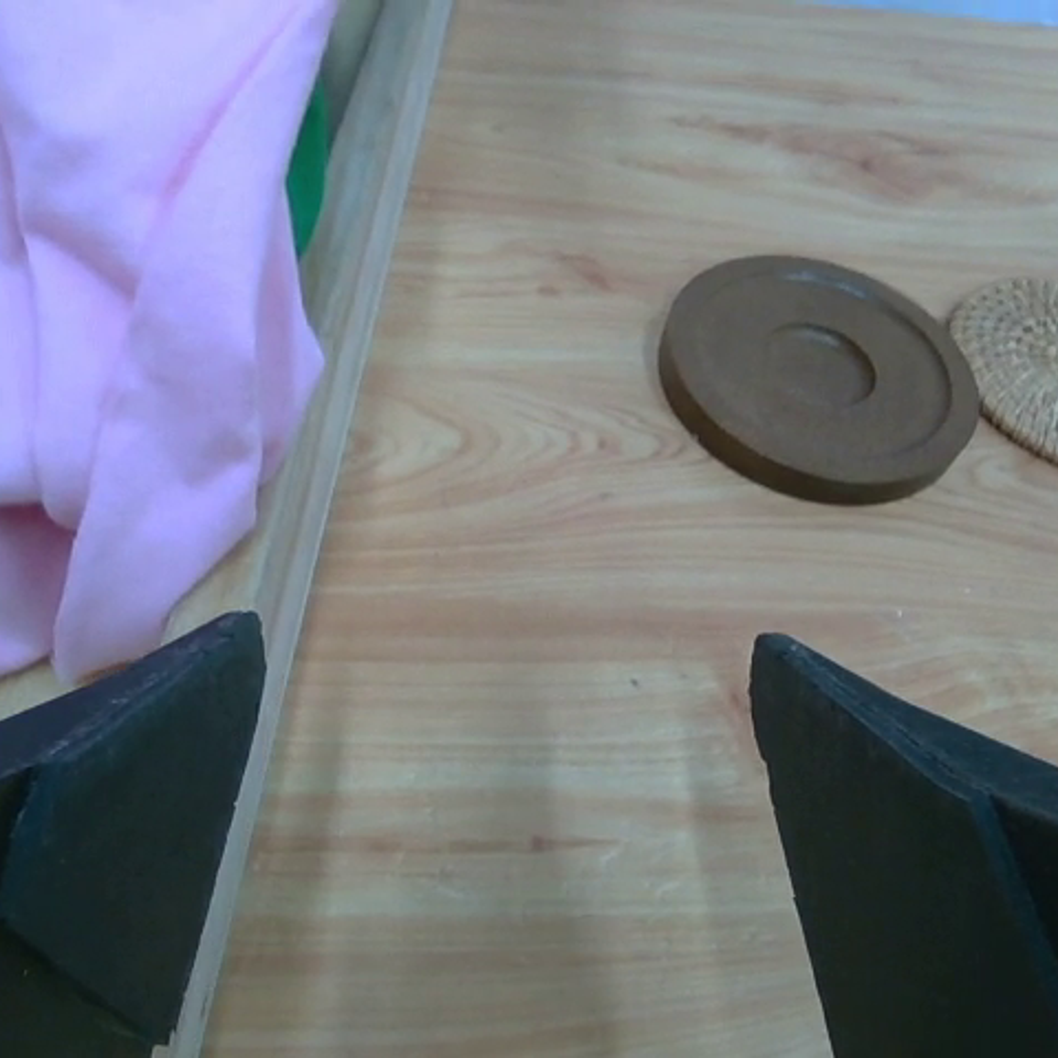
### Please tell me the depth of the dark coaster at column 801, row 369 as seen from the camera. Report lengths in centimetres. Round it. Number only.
30

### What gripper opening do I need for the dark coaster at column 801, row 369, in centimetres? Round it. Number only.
11

